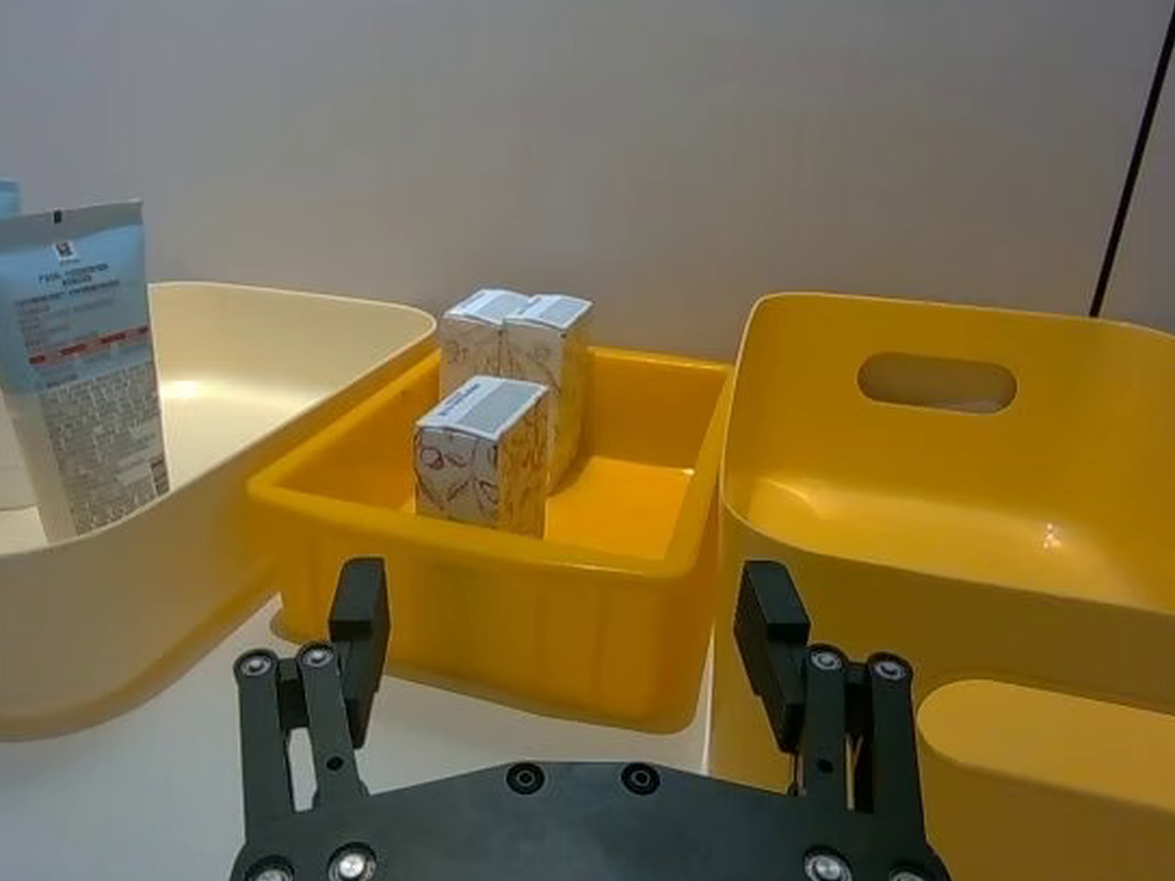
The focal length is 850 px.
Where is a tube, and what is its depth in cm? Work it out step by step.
Position in the image: (59, 280)
Opposite edges: (4, 382), (154, 362)
Size in pixels = √((154 - 4)² + (382 - 362)²) = 151 px
Actual size ≈ 5.8 cm
Depth = focal length · actual size / size in pixels = 850 · 5.8 / 151 = 32.6 cm
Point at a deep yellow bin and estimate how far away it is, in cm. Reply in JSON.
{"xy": [972, 479], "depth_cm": 47.5}
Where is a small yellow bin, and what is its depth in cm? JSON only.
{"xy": [583, 622], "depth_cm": 30.9}
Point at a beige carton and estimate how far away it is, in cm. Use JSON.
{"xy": [481, 442], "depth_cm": 31.5}
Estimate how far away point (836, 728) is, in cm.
13.7
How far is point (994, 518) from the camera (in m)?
0.472
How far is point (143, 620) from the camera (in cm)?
32.4
